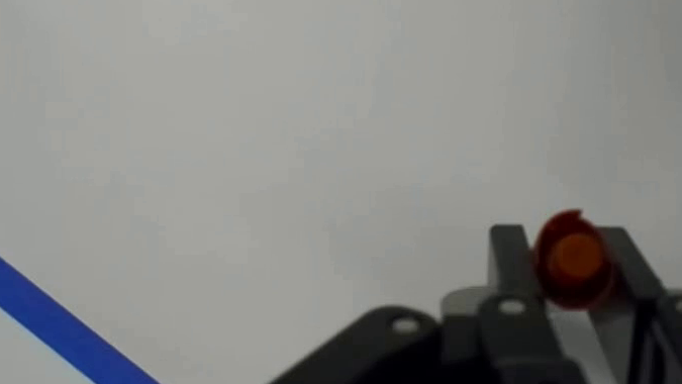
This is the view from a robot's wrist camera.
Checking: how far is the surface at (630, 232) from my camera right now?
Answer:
about 0.261 meters
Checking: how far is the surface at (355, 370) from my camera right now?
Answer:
about 0.108 meters
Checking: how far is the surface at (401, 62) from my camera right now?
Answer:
about 0.279 meters
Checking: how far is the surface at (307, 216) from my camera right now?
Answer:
about 0.309 meters
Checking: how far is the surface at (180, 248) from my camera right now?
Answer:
about 0.334 meters
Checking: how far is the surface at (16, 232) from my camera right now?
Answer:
about 0.364 meters
